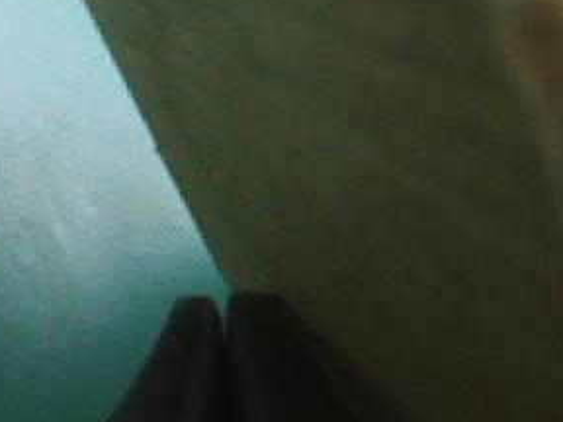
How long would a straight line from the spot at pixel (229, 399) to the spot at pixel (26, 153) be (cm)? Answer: ~30.0 cm.
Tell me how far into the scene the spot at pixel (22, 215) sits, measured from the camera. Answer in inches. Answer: ~14.7 in.
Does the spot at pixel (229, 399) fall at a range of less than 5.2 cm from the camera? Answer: No.
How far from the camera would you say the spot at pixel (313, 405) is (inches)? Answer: ~3.6 in.
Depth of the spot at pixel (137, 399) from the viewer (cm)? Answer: ~9.2 cm.
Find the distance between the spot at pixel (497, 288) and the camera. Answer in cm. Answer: ~6.4 cm.
